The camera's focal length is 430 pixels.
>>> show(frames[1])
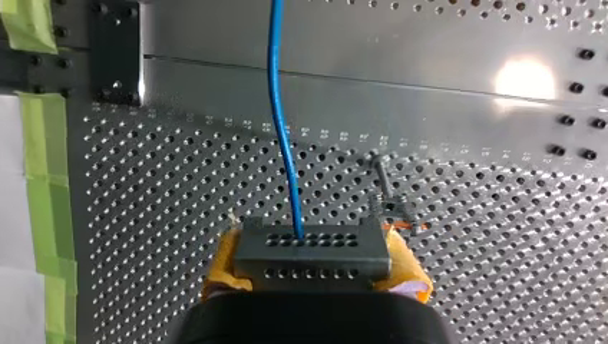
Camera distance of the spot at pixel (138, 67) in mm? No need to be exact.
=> 429
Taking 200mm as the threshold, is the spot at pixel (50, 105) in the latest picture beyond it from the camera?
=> yes
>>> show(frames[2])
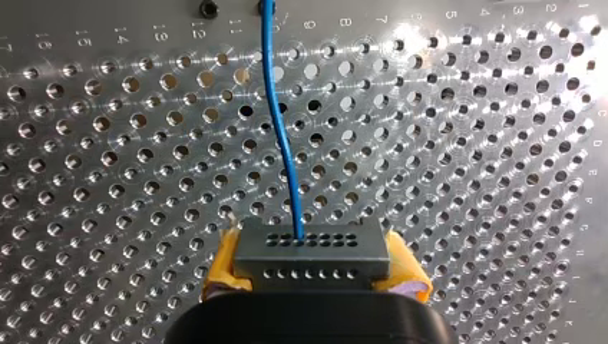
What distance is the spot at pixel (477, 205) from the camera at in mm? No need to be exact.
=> 286
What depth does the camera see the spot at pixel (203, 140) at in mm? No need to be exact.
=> 252
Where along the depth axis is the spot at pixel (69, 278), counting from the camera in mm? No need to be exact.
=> 270
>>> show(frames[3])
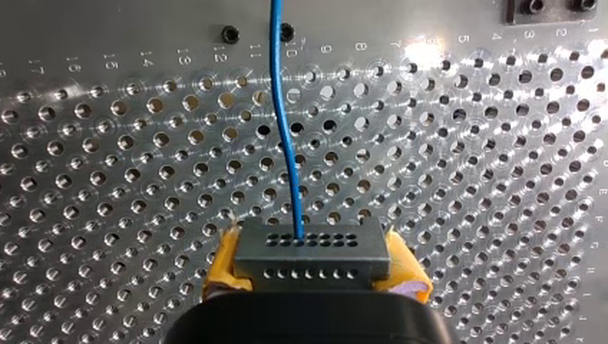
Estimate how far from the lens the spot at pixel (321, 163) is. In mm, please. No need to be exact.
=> 268
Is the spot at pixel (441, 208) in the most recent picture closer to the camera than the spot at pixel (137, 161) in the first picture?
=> yes
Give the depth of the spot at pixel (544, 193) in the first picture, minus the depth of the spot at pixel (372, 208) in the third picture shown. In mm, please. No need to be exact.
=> 154
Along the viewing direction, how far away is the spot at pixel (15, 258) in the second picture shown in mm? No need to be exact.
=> 262
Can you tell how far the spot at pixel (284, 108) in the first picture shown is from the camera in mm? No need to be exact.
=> 432
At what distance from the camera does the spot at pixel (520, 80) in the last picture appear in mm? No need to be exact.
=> 270
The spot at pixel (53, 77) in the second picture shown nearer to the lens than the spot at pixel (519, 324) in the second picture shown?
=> yes
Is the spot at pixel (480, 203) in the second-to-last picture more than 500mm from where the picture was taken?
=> no
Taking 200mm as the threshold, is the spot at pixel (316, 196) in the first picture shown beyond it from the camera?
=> yes
